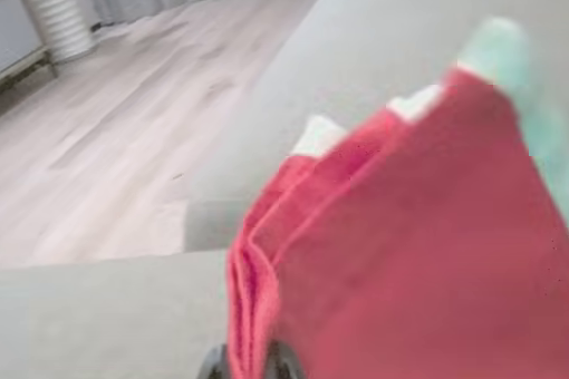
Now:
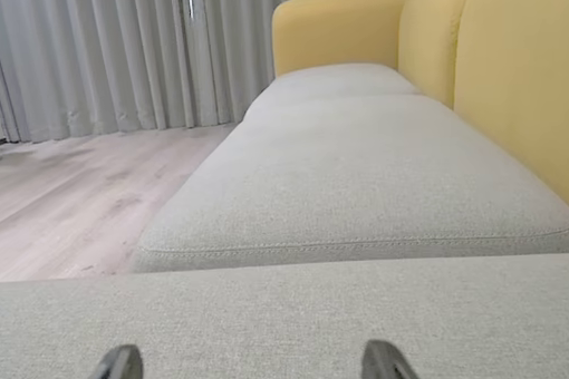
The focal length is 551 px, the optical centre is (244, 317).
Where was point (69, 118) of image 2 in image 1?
out of view
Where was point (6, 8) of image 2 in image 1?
out of view
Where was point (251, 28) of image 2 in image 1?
out of view
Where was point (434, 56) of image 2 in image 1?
out of view
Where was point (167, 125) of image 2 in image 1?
out of view
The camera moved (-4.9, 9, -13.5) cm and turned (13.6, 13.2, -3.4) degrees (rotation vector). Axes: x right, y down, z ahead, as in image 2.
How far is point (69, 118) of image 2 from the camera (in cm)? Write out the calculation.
Match in image 1: out of view, so can't triangulate
Depth ≈ 371.6 cm
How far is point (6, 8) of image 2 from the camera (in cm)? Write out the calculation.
Match in image 1: out of view, so can't triangulate
Depth ≈ 345.3 cm
